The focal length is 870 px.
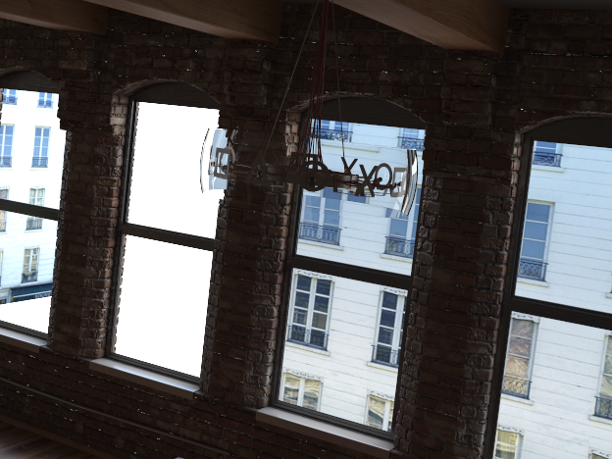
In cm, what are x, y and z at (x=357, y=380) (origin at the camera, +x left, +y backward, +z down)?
(-33, -571, 97)

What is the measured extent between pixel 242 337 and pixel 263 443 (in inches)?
27.9

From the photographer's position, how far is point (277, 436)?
581 centimetres

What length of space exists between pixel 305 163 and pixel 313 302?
307 cm

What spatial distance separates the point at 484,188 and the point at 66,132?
3.31m

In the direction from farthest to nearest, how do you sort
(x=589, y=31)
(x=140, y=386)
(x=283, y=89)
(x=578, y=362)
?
(x=140, y=386)
(x=283, y=89)
(x=578, y=362)
(x=589, y=31)

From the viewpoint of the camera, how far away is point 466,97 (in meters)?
4.89

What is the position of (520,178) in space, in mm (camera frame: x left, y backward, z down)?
(-1248, -5159, -298)

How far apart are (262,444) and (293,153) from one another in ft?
11.4

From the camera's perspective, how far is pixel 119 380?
6.40 m

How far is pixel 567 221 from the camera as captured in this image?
16.7 ft

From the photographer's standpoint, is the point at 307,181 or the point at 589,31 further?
the point at 589,31

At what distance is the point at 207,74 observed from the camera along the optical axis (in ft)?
19.3

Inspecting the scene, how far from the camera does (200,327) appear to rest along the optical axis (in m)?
6.25

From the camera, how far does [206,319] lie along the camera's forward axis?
6112mm

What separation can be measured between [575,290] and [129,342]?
3.25 metres

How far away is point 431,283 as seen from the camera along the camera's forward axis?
5.27 meters

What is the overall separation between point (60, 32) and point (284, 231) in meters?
2.38

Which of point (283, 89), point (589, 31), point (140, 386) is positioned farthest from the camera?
point (140, 386)

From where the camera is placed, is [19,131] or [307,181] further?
[19,131]

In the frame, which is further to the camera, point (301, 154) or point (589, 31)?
point (589, 31)

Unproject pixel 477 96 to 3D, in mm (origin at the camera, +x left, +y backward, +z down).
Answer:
(-948, -4866, -739)

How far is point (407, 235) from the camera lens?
553 centimetres
